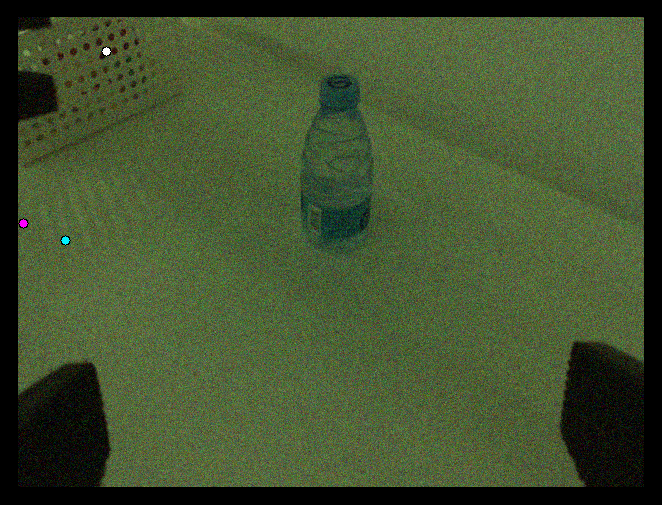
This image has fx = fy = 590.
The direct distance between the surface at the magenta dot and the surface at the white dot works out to twenty-two centimetres.
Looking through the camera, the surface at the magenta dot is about fifty-eight centimetres away.
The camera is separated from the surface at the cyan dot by fifty-seven centimetres.
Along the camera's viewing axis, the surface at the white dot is sixty-five centimetres out.
